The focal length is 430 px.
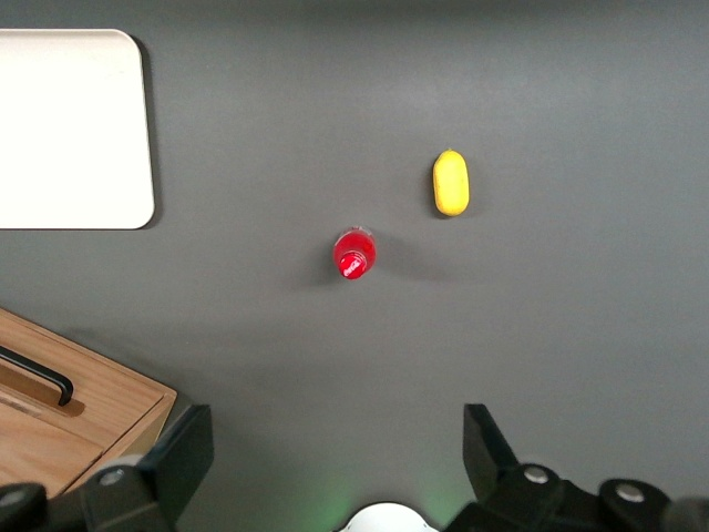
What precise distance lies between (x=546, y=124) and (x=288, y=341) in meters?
0.489

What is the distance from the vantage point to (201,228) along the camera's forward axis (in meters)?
0.619

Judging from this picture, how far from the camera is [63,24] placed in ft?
1.863

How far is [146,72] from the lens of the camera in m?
0.579

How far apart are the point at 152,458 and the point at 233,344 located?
56.5 cm

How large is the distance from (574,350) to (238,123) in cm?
60.2

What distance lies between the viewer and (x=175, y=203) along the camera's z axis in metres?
0.613

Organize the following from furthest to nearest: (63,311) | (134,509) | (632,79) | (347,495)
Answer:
(347,495)
(63,311)
(632,79)
(134,509)

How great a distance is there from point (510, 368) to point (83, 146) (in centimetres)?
70.7

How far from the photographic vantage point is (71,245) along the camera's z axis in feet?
2.046

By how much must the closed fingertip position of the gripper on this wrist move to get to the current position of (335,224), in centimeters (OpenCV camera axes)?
(-2.6, -11.4, 46.4)

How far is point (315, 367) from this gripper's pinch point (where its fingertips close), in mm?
518

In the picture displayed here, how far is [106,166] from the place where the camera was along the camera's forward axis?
0.603 meters

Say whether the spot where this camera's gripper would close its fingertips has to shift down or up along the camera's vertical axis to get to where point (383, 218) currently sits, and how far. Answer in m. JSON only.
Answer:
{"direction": "up", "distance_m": 0.122}

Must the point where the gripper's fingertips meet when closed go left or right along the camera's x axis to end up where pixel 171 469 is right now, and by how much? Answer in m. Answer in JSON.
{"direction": "left", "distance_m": 0.040}

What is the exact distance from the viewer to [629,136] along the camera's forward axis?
0.597 m

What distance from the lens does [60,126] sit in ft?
1.942

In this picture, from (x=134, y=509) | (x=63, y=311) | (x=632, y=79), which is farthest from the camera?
(x=63, y=311)

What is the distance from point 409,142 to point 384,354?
315 mm

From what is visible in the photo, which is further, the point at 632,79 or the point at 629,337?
the point at 629,337

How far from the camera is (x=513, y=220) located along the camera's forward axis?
2.029 feet

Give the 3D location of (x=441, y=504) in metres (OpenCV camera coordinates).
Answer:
(0.136, 0.397, 0.705)

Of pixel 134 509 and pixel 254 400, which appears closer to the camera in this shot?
pixel 134 509

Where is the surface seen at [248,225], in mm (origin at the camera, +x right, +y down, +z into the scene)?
(-161, -60, 619)

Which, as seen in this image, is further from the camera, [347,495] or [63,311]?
[347,495]

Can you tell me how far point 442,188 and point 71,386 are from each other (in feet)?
1.838

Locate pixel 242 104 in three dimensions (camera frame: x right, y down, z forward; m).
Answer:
(-0.162, -0.224, 0.588)
